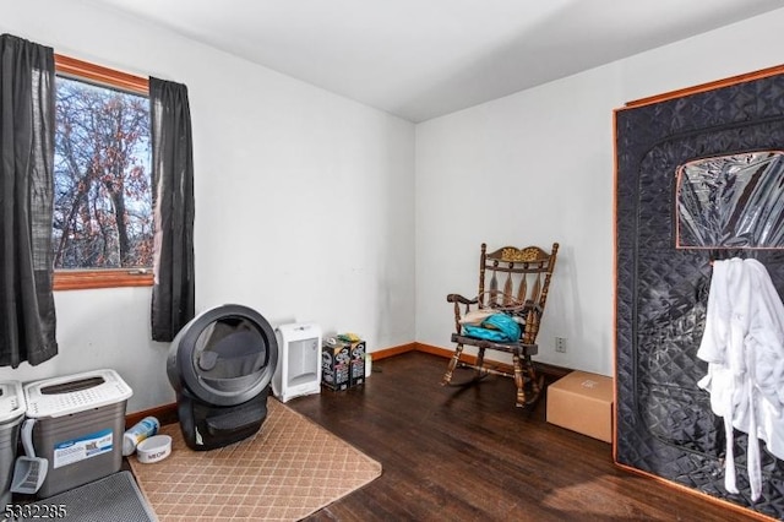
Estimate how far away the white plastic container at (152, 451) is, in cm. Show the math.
Edge pixels: (135, 449), (172, 449)
Real size ≈ 17.6 cm
Apparent size = 172 - 135 = 37 px
Focal length ≈ 390 px
Distance from the camera = focal length · real size / apparent size = 390 · 17.6 / 37 = 185.5 cm
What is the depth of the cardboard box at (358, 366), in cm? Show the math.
Edge pixels: (358, 340), (357, 385)
Real size ≈ 34.7 cm
Apparent size = √((358 - 357)² + (385 - 340)²) = 45 px
Distance from the camera = focal length · real size / apparent size = 390 · 34.7 / 45 = 300.7 cm
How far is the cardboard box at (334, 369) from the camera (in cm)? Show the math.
Edge pixels: (336, 343), (335, 390)
Real size ≈ 35.4 cm
Apparent size = √((336 - 335)² + (390 - 343)²) = 47 px
Distance from the camera = focal length · real size / apparent size = 390 · 35.4 / 47 = 293.7 cm
